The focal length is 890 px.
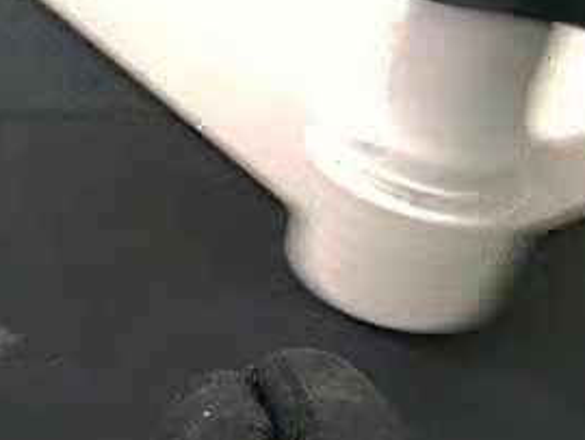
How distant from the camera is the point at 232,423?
0.076 m

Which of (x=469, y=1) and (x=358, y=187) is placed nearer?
(x=469, y=1)

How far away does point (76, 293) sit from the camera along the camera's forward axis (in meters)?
0.211

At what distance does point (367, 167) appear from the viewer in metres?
0.210

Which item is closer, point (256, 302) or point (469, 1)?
point (469, 1)

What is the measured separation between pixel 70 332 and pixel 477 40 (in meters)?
0.108

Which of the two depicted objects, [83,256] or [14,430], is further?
[83,256]

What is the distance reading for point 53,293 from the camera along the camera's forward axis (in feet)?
0.687

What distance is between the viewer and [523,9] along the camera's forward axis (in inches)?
6.62

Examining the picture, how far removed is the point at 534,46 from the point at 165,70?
14.2 cm

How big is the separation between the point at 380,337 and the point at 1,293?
9.3 centimetres

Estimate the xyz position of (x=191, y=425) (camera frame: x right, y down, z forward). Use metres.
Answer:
(-0.009, 0.018, 0.076)

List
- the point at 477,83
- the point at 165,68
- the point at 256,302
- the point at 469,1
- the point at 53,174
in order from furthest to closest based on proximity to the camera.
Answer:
the point at 165,68
the point at 53,174
the point at 256,302
the point at 477,83
the point at 469,1

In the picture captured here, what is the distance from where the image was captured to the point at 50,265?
0.218 m

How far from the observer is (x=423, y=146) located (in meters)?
0.202

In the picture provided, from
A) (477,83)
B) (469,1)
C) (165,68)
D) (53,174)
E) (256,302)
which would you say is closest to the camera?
(469,1)

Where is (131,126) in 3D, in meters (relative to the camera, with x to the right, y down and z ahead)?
(-0.051, -0.029, 0.283)

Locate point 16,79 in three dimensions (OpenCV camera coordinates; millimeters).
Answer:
(-92, -47, 294)

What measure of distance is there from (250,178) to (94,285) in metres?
0.073

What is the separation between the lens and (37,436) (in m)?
0.172

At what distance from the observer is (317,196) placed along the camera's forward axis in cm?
22.4

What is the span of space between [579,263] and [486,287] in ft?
0.183

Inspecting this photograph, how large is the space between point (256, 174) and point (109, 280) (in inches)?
2.73
